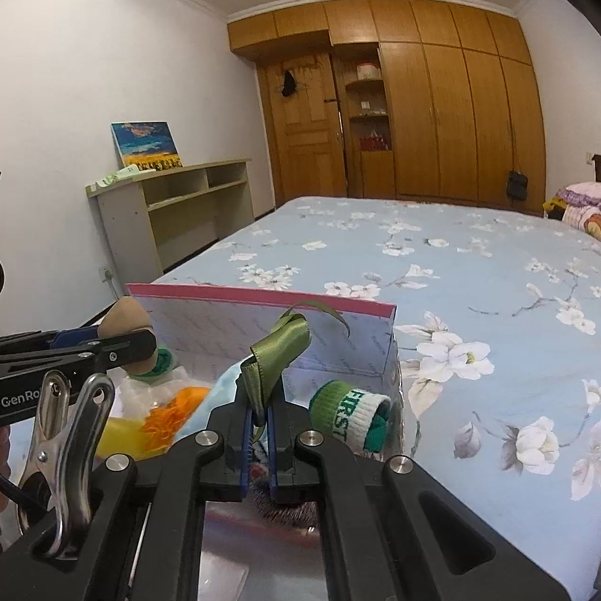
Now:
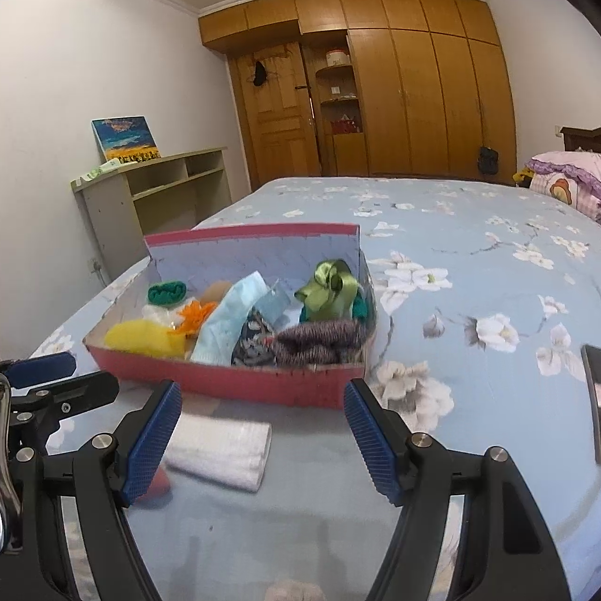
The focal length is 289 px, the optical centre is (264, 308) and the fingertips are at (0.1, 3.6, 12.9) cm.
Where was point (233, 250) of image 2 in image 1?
[230, 314]
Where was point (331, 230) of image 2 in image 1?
[356, 309]
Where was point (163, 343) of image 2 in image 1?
[132, 447]
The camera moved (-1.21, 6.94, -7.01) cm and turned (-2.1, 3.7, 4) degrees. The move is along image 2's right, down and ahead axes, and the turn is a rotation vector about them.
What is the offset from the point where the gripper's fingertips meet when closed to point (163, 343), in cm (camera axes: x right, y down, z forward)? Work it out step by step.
Same point in image 1: (132, 447)
Lens distortion: too large to triangulate
Depth ≈ 24.2 cm
Right of the camera ≈ -9.0 cm
Down from the camera ≈ 3.1 cm
Offset = (right, down, depth) - fingertips = (-9.0, 3.1, 24.2) - (0.1, 3.6, 12.9) = (-9.1, -0.5, 11.3) cm
Would closing now pinch that exact spot? no
